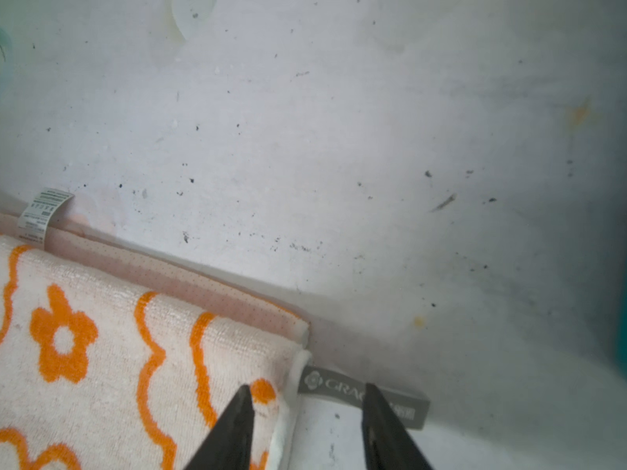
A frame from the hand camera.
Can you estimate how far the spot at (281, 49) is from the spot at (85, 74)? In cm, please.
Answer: 14.1 cm.
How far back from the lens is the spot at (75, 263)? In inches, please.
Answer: 5.7 in.
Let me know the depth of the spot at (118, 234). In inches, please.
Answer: 6.2 in.
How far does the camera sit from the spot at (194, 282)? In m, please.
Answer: 0.140 m.
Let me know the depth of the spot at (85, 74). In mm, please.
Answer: 179 mm.
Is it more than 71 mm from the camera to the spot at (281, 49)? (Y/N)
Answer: Y.
